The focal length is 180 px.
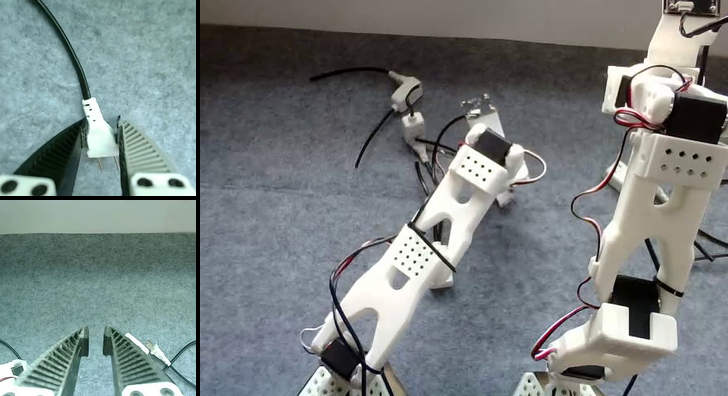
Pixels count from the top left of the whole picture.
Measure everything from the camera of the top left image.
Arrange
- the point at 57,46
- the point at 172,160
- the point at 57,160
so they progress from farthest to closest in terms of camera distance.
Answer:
the point at 172,160, the point at 57,46, the point at 57,160

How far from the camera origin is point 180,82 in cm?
13.7

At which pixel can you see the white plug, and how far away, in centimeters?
(97, 132), 12.6 centimeters

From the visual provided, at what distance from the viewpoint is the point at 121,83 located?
13.1 centimetres

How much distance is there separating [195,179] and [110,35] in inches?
5.84

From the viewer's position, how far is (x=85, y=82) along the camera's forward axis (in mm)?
125

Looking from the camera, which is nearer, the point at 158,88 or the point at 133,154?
the point at 133,154

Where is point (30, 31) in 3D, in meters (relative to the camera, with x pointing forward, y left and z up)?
(0.113, 0.041, 0.041)

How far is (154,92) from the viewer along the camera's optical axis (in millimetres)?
137

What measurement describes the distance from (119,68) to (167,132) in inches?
2.67

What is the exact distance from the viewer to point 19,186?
70 millimetres

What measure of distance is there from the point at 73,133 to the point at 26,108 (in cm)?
3.8

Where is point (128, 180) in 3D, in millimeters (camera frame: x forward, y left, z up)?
(80, -13, -36)

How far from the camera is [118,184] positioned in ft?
0.515

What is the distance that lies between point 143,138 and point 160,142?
0.055 meters

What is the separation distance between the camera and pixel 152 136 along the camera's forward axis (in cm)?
15.0

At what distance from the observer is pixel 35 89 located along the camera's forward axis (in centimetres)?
12.5

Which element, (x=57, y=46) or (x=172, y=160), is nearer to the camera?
(x=57, y=46)
